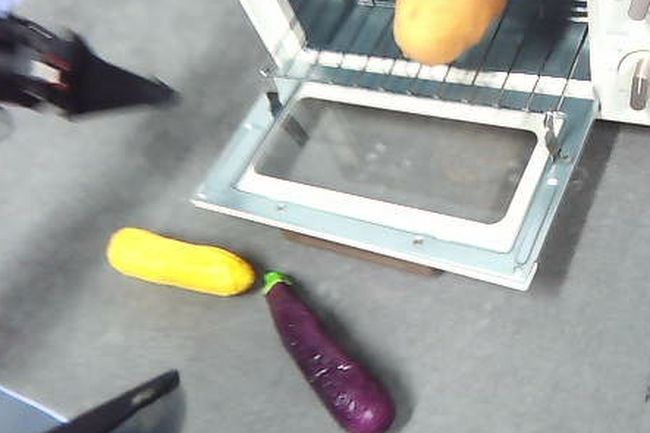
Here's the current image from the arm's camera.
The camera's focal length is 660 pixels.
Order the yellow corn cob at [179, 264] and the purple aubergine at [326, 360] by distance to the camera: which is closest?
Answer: purple aubergine
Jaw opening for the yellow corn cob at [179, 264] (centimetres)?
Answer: 4
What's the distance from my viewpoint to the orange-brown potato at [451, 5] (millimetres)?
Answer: 439
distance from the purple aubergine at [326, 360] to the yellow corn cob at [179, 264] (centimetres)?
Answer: 16
